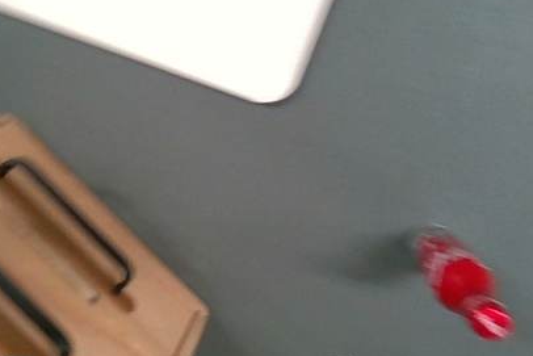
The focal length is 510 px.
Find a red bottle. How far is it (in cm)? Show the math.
Pixel: (461, 280)
Edges: (444, 305), (483, 264)
Apparent size = √((483 − 444)² + (305 − 264)²) = 57 px
Real size ≈ 5.1 cm
Depth = focal length × real size / apparent size = 510 × 5.1 / 57 = 45.6 cm
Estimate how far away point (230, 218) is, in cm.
60.5
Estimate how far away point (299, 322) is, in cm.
61.9
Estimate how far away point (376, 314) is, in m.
0.60
